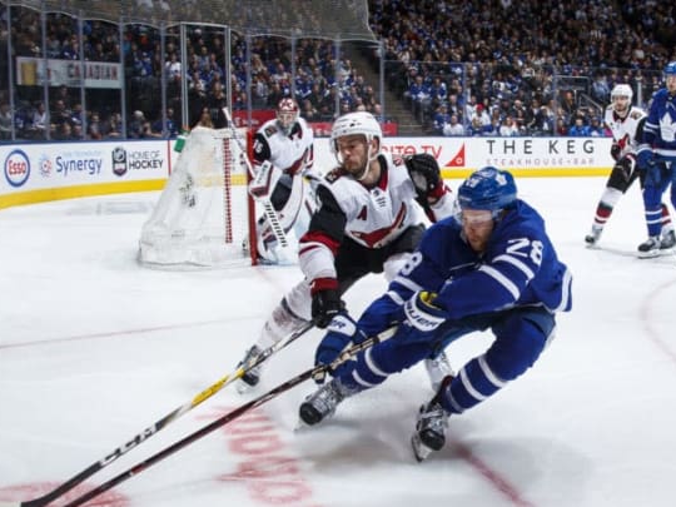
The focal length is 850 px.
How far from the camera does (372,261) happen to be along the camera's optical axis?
3119 mm

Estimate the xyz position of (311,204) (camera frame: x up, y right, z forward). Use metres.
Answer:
(0.35, -0.19, 6.16)

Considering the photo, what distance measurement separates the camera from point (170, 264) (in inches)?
222

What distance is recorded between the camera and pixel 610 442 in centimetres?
254

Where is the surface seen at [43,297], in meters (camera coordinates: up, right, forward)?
(-0.24, -1.64, 4.81)

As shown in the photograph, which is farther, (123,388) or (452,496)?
(123,388)

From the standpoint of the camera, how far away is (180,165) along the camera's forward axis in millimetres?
5943

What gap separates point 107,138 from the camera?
36.6 feet

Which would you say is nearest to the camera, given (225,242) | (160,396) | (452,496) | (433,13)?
(452,496)

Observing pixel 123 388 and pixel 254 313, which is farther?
pixel 254 313

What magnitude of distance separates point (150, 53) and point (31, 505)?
999cm

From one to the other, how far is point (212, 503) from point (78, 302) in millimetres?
2773

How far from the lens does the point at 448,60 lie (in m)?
16.2

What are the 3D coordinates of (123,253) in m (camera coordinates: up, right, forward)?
(0.00, -1.57, 6.32)

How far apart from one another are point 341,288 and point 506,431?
0.83m

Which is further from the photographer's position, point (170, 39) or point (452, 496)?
point (170, 39)

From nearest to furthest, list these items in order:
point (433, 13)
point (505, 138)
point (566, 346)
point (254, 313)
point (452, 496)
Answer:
point (452, 496) < point (566, 346) < point (254, 313) < point (505, 138) < point (433, 13)

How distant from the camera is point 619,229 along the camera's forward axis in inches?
296

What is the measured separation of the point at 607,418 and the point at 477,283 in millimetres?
899

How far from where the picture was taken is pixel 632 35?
20.7m

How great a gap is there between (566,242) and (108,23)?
6.89 metres

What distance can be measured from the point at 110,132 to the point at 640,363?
29.7 ft

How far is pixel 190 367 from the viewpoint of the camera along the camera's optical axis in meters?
3.43
